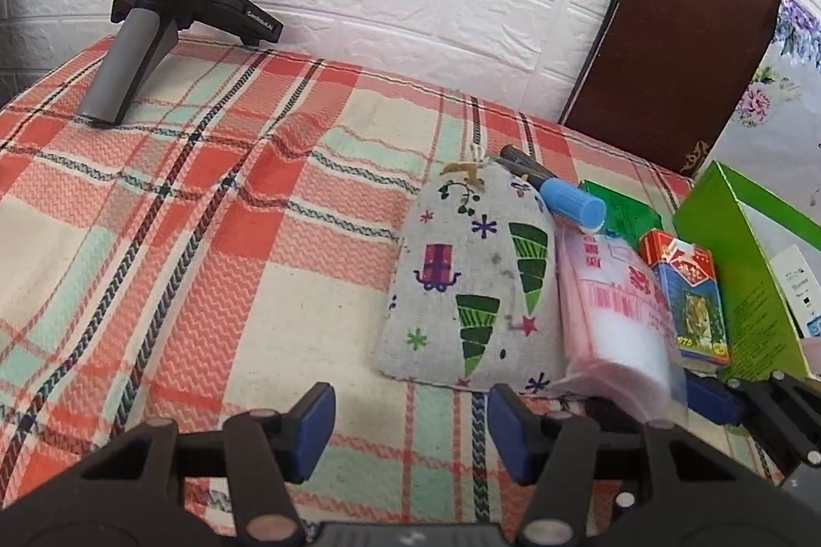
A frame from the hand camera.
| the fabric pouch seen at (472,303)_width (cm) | 7.5 |
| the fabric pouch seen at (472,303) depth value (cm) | 20.1 |
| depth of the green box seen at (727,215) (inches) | 11.0 |
